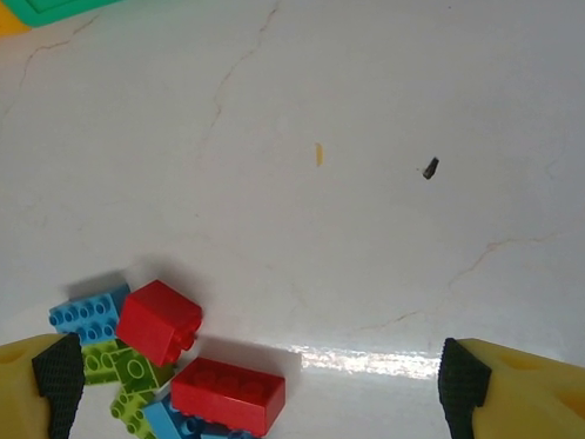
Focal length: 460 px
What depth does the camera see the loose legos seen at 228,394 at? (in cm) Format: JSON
{"answer_cm": 27.0}
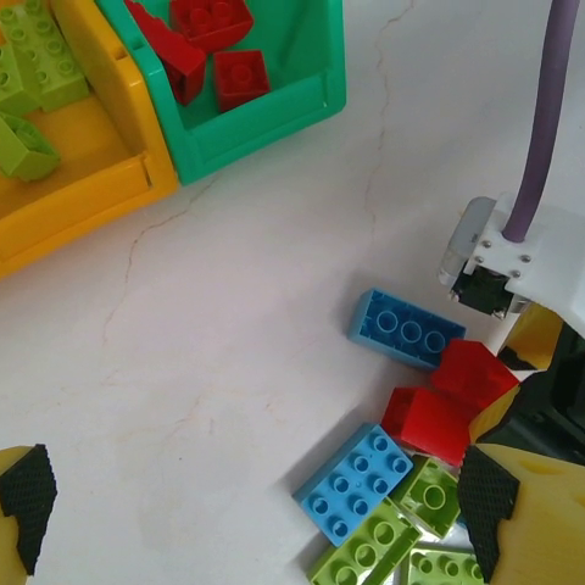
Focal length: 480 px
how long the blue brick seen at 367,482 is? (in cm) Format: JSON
{"answer_cm": 6.3}
